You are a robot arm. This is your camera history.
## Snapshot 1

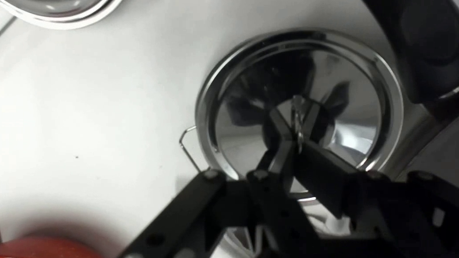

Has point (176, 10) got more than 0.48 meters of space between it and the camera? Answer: no
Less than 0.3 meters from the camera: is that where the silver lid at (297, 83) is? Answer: yes
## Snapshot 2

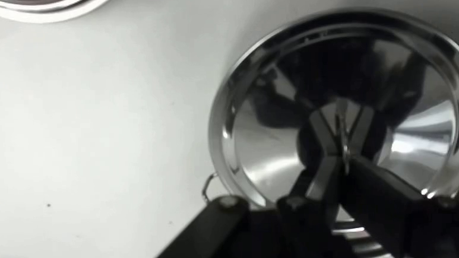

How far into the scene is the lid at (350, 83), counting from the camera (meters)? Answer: around 0.180 meters
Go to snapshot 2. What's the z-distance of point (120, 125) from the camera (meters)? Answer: around 0.221 meters
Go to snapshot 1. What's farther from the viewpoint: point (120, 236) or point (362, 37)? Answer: point (120, 236)
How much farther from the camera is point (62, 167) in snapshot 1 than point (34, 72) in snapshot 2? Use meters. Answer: 0.051 meters
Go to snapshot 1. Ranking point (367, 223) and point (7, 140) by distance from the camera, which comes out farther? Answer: point (7, 140)
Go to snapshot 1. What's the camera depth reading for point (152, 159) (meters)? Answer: around 0.257 meters
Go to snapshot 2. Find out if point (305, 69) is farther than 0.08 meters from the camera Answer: yes
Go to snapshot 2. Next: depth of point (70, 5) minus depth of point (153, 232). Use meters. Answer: around -0.060 meters
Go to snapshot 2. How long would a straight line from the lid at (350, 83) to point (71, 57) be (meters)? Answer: around 0.129 meters
